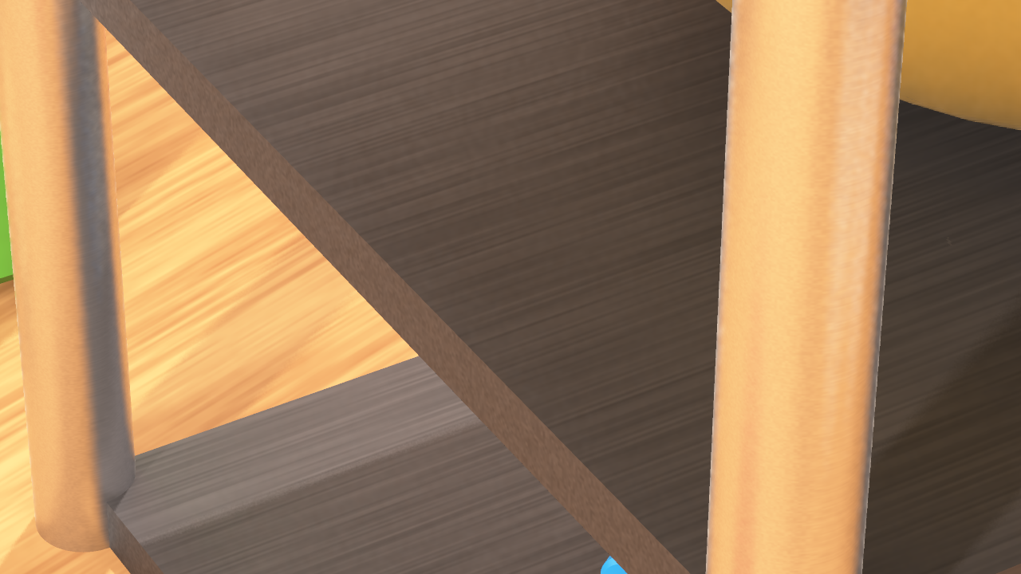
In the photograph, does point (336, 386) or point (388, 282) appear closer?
point (388, 282)

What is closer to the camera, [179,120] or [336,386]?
[336,386]

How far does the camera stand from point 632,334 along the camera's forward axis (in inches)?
22.56

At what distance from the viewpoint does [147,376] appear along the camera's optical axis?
80.0cm

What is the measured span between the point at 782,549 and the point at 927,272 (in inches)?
4.34

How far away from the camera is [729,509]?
0.488 meters

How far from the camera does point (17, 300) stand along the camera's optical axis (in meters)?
0.723

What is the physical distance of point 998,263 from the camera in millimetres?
589

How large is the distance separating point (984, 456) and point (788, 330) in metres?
0.092

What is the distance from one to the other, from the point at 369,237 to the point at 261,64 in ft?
0.179

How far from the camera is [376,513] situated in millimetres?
744

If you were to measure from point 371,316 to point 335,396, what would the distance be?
4.6cm

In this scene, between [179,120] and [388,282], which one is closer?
[388,282]

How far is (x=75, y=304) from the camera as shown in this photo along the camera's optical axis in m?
0.717

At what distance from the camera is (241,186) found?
85.8 centimetres

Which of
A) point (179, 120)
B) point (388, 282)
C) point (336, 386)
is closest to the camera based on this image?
point (388, 282)

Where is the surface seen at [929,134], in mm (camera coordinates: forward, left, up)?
(618, -69, 25)

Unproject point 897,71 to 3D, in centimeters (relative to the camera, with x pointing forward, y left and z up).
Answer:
(45.1, -4.7, 2.6)

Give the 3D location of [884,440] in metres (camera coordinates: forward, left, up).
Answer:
(0.552, -0.055, -0.023)

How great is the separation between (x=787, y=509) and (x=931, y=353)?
93 millimetres

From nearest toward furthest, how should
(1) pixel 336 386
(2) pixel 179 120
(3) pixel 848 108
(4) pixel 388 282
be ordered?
1. (3) pixel 848 108
2. (4) pixel 388 282
3. (1) pixel 336 386
4. (2) pixel 179 120

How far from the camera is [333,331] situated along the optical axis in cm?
81.3

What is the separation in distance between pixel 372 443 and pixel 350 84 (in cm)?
14.8
